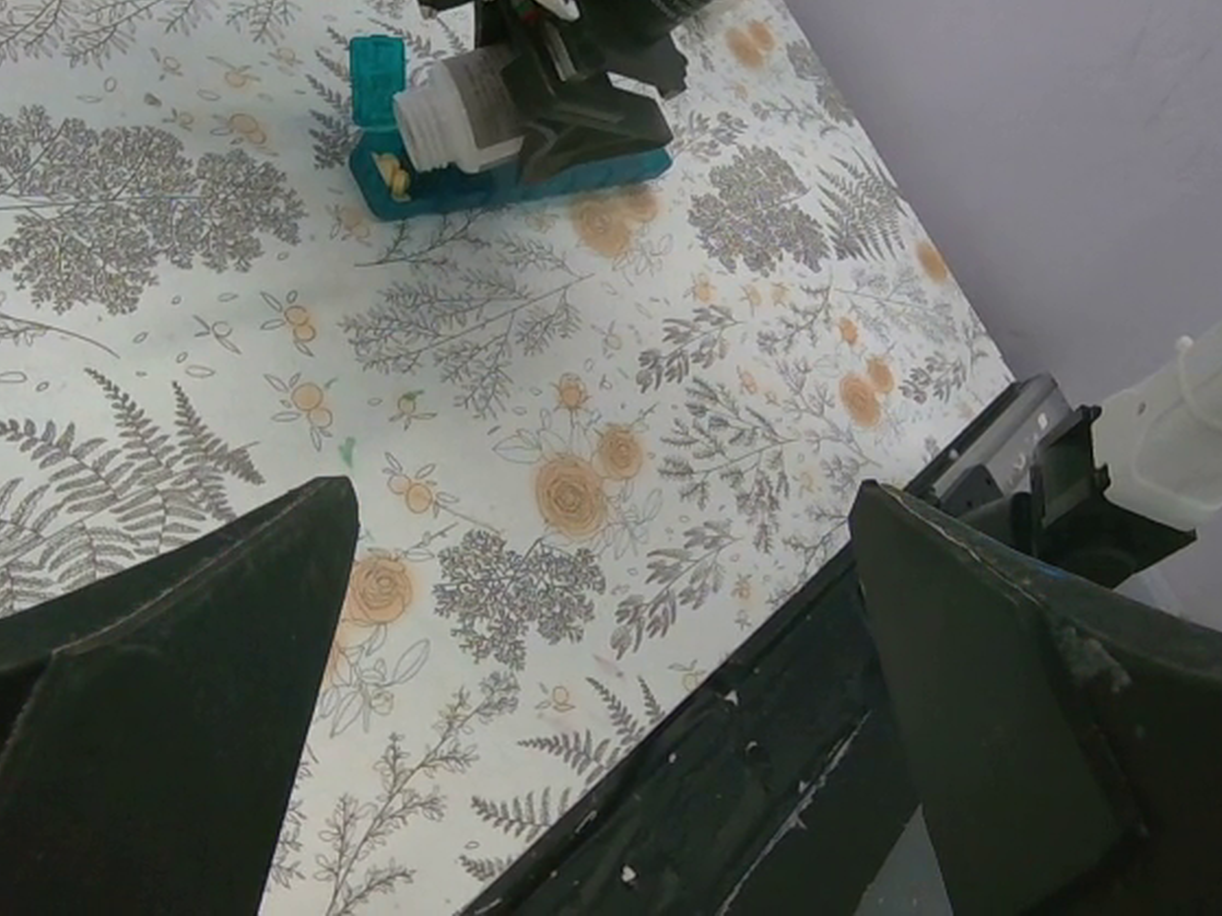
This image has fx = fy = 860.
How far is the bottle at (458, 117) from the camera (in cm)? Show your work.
Actual size ≈ 4.7 cm
Edge pixels: (451, 58), (466, 171)
Size in pixels = √((466 - 451)² + (171 - 58)²) = 114 px
Depth = focal length × actual size / size in pixels = 860 × 4.7 / 114 = 35.5 cm
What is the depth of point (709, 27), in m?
0.661
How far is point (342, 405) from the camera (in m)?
0.353
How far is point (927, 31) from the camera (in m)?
0.728
